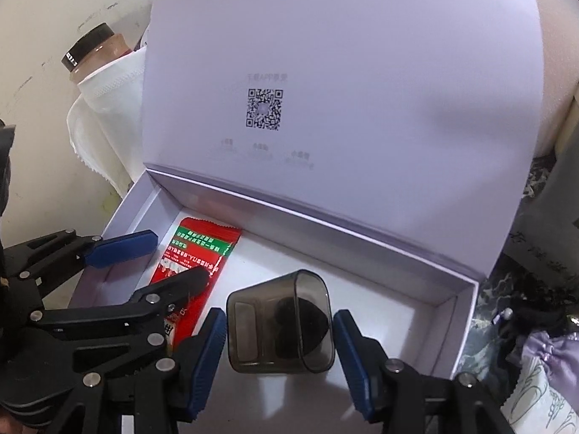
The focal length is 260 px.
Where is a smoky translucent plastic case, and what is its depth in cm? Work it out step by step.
Pixel: (280, 326)
Edges: (279, 276), (282, 374)
Size in the image = √((282 − 279)² + (374 − 276)²) = 98 px
Physical size ≈ 4.4 cm
Depth = focal length × physical size / size in the image = 260 × 4.4 / 98 = 11.7 cm
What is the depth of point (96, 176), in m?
0.300
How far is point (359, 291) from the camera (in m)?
0.147
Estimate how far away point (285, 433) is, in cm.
12.5
